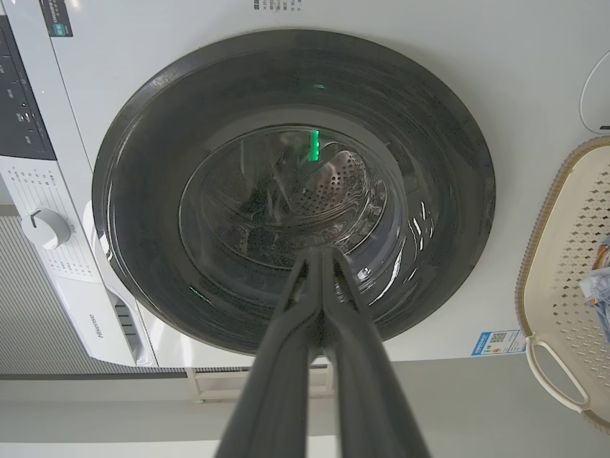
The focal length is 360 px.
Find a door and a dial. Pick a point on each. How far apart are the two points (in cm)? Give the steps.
Door: pixel (447, 157), depth ≈ 40.0 cm
Dial: pixel (47, 226), depth ≈ 44.2 cm
Difference across the image ≈ 49.2 cm
Depth difference = 44.2 - 40.0 = 4.2 cm
Total distance = √(difference across the image² + depth difference²) = √(49.2² + 4.2²) = 49.4 cm
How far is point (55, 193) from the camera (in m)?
0.436
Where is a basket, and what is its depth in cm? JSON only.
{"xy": [577, 228], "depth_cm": 46.1}
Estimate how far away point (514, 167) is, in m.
0.445
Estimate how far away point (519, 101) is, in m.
0.399
